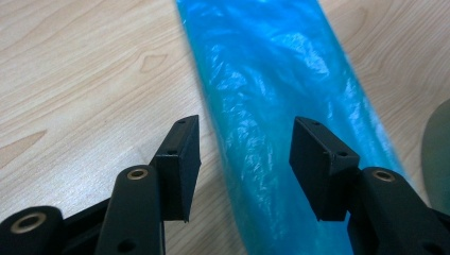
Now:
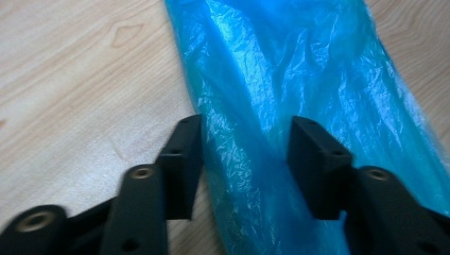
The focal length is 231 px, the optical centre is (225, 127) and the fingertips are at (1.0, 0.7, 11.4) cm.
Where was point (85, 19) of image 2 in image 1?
[117, 47]
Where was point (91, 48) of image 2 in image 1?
[123, 72]
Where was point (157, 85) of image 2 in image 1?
[180, 106]
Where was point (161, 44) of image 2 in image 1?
[183, 71]
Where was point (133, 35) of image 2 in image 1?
[158, 63]
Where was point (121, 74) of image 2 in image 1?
[149, 95]
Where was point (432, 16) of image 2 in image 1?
[396, 62]
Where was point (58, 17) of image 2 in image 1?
[94, 44]
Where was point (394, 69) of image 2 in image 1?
[368, 102]
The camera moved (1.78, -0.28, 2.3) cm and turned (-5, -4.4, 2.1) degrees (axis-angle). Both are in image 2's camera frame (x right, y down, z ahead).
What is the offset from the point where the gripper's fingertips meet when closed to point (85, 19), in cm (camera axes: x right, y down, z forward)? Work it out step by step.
In image 1: (117, 47)
Lens distortion: small
Without the rotation = (117, 47) rotated by (5, 4.4, -2.1) degrees = (132, 31)
Parallax in x = 132 - 85 = 47 px
Pixels from centre = 132 - 225 = -93 px
Depth = (focal length * move right - pixels from centre * move ahead) / parallax = (231 * 1.78 - (-93) * 2.3) / 47 = (411.18 - (-213.9)) / 47 = 625.08 / 47 = 13.3 cm
Right of the camera = (x - centre x) * depth / focal length = (85 - 225) * 13.3 / 231 = -8.1 cm
Down from the camera = (y - centre y) * depth / focal length = (19 - 127) * 13.3 / 231 = -6.2 cm
From the fingertips = (right, down, depth) - fingertips = (-8.1, -6.2, 13.3) - (1.0, 0.7, 11.4) = (-9.1, -6.9, 1.9) cm
Between the fingers? no
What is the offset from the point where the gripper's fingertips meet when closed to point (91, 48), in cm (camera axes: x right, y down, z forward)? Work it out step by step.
In image 1: (123, 72)
Lens distortion: small
Without the rotation = (123, 72) rotated by (5, 4.4, -2.1) degrees = (139, 56)
Parallax in x = 139 - 91 = 48 px
Pixels from centre = 139 - 225 = -86 px
Depth = (focal length * move right - pixels from centre * move ahead) / parallax = (231 * 1.78 - (-86) * 2.3) / 48 = (411.18 - (-197.8)) / 48 = 608.98 / 48 = 12.7 cm
Right of the camera = (x - centre x) * depth / focal length = (91 - 225) * 12.7 / 231 = -7.4 cm
Down from the camera = (y - centre y) * depth / focal length = (48 - 127) * 12.7 / 231 = -4.3 cm
From the fingertips = (right, down, depth) - fingertips = (-7.4, -4.3, 12.7) - (1.0, 0.7, 11.4) = (-8.4, -5.0, 1.3) cm
Between the fingers? no
